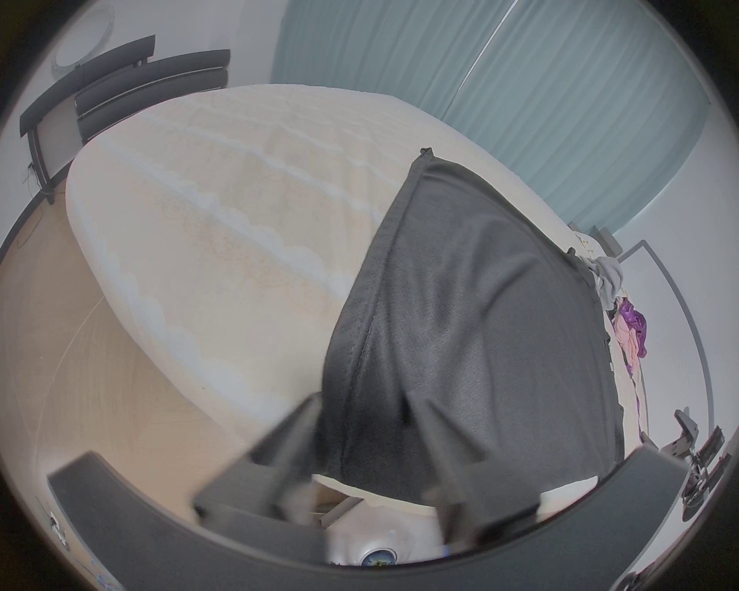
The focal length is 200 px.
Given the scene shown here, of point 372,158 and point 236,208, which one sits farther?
point 372,158

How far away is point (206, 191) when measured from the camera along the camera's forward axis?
0.112 metres

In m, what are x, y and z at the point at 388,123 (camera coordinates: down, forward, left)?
(-0.384, 0.358, -0.044)

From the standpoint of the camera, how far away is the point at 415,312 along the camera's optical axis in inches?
4.63

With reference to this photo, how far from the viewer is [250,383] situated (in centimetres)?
8.1

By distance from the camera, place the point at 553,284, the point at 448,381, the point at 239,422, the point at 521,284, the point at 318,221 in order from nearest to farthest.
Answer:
the point at 239,422, the point at 448,381, the point at 318,221, the point at 521,284, the point at 553,284

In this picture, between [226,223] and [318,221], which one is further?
[318,221]

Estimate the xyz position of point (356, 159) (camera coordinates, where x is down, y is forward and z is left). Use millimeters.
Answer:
(-158, 203, 14)

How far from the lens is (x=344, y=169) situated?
18.1 cm

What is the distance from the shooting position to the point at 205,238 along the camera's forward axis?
0.323 ft

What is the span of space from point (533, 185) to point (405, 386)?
1.831 m

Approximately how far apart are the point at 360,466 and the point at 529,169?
1841 millimetres

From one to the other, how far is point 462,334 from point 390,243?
81 millimetres

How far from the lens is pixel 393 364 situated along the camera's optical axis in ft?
0.321

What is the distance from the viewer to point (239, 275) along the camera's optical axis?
0.098 metres

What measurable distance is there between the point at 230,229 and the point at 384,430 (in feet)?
0.472

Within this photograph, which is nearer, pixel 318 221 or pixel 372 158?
pixel 318 221

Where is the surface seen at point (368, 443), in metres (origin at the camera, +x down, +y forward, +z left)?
(0.070, 0.082, 0.000)

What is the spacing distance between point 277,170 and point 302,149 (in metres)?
0.055

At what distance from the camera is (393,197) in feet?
0.611

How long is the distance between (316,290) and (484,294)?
134 mm

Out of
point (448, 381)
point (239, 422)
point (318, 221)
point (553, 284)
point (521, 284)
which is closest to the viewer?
point (239, 422)

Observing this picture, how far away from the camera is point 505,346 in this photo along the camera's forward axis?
137 mm
